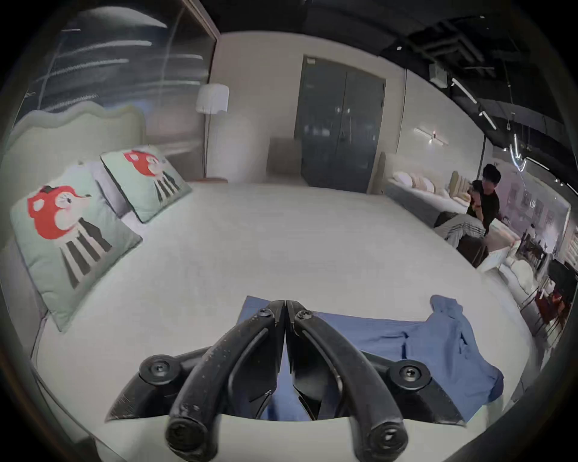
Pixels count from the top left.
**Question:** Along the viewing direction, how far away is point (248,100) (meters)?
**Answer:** ~1.97 m.

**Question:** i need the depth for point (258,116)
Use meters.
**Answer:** ~2.12 m.

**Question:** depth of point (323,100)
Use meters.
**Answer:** ~2.08 m.

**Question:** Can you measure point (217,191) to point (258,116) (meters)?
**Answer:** ~1.87 m.

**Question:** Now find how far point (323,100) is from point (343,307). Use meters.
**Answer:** ~2.80 m.

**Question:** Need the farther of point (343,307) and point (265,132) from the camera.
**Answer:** Point (265,132).

